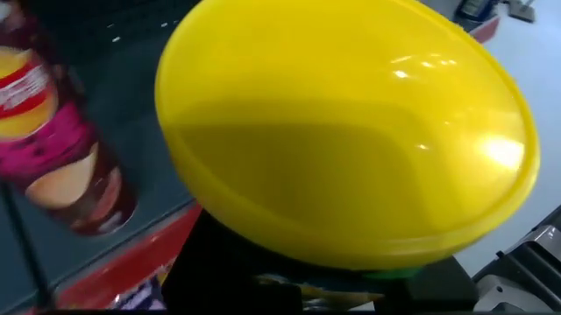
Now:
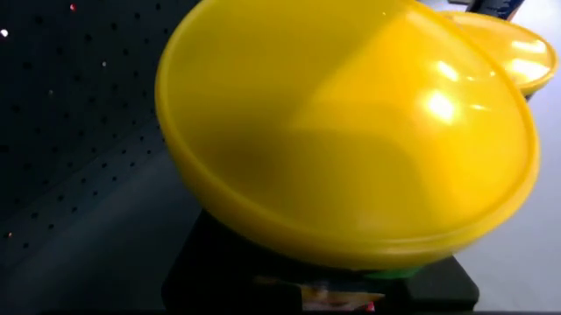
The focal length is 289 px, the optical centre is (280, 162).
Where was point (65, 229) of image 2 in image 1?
[143, 41]
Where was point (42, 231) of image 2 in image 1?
[130, 34]
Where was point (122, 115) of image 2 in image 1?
out of view
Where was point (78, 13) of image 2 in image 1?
out of view
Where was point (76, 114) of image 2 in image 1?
out of view
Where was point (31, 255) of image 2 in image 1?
[120, 48]
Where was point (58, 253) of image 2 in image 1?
[137, 52]
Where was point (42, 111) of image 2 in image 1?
out of view
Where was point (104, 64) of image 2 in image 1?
out of view
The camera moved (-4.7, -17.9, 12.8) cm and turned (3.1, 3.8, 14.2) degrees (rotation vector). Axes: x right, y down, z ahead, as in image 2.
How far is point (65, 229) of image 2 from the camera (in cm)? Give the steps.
In image 1: (143, 41)
Lens distortion: small
Without the rotation = (143, 41) rotated by (-3.1, -3.8, -14.2) degrees = (97, 95)
Shift in y = 95 − 229 = -134 px
Pixels from centre = 95 − 162 = -67 px
Depth = (focal length × move down − pixels from centre × move ahead) ÷ shift = (289 × (-17.9) − (-67) × 12.8) ÷ (-134) = (-5173.1 − (-857.6)) ÷ (-134) = -4315.5 ÷ (-134) = 32.2 cm
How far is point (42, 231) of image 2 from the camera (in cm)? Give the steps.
In image 1: (130, 34)
Lens distortion: small
Without the rotation = (130, 34) rotated by (-3.1, -3.8, -14.2) degrees = (82, 91)
Shift in y = 91 − 231 = -140 px
Pixels from centre = 91 − 162 = -71 px
Depth = (focal length × move down − pixels from centre × move ahead) ÷ shift = (289 × (-17.9) − (-71) × 12.8) ÷ (-140) = (-5173.1 − (-908.8)) ÷ (-140) = -4264.3 ÷ (-140) = 30.5 cm
